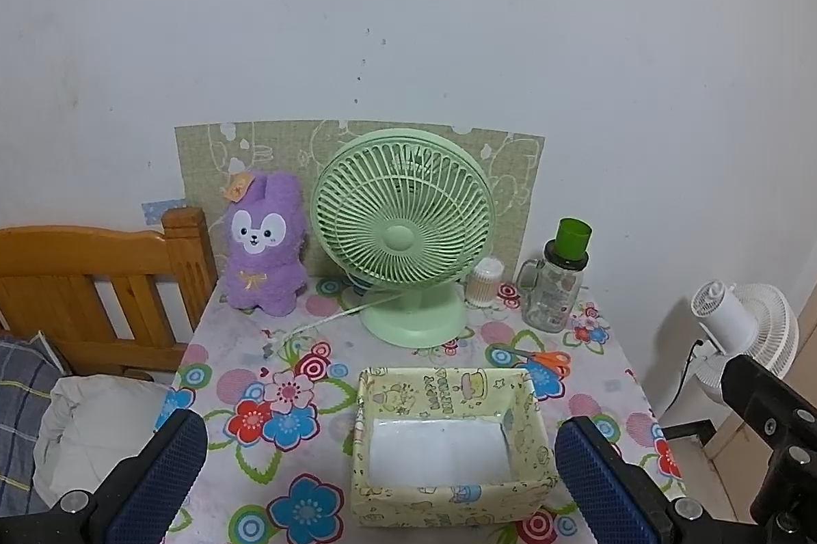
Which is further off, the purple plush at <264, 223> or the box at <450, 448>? the purple plush
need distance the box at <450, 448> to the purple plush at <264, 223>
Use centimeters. 41.6cm
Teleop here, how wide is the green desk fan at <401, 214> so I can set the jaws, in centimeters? 21.4cm
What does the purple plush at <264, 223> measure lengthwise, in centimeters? 22.1cm
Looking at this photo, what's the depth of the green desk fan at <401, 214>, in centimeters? 44.7cm
